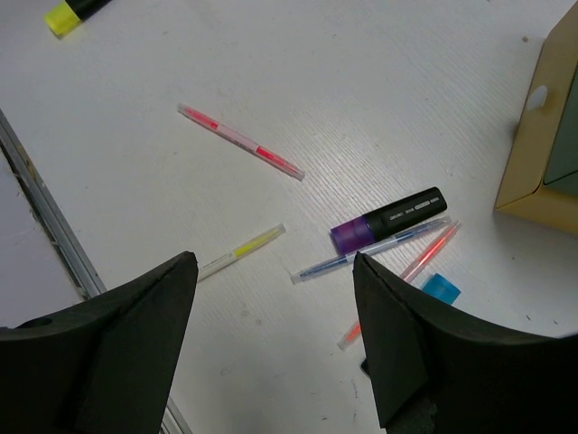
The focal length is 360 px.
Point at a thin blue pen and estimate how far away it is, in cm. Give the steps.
Position in the image: (426, 228)
Edges: (292, 280), (449, 219)
Span in the image = √((449 − 292)² + (280 − 219)²) = 168 px
Actual span ≈ 15.3 cm
Distance = focal length × actual span ÷ span in the image = 360 × 15.3 ÷ 168 = 32.8 cm
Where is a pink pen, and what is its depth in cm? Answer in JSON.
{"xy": [237, 139], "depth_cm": 35.5}
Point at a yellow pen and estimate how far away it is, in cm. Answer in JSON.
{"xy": [223, 261], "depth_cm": 33.6}
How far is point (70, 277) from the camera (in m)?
0.352
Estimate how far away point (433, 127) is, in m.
0.340
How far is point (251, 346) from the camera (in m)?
0.323
